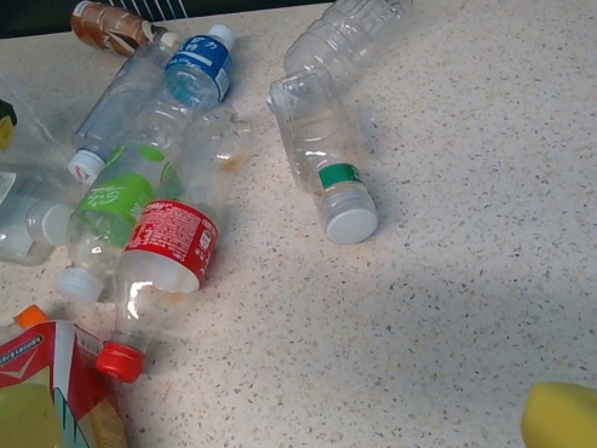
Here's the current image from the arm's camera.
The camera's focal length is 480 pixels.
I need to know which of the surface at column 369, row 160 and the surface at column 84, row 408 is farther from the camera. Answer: the surface at column 369, row 160
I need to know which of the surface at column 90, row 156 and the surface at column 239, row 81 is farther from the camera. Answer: the surface at column 239, row 81
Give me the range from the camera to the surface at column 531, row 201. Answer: approx. 35.3 centimetres
